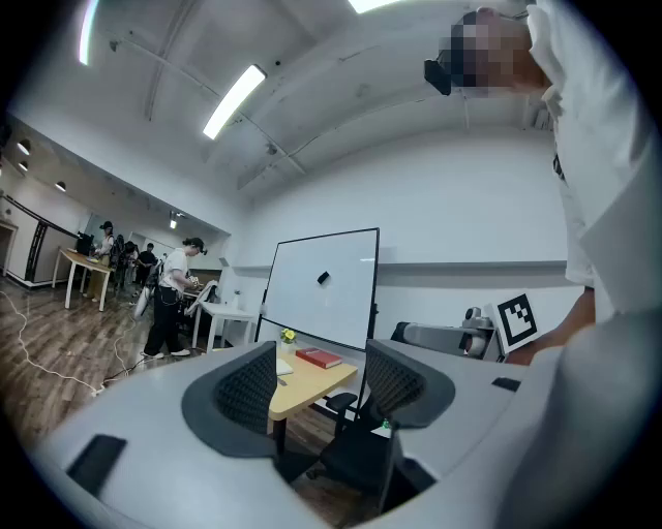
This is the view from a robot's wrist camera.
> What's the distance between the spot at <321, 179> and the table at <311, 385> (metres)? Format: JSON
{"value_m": 2.41}
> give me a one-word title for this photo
workspace
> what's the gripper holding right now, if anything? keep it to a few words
nothing, it looks empty
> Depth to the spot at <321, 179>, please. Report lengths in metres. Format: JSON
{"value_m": 2.17}
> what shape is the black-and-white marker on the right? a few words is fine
square
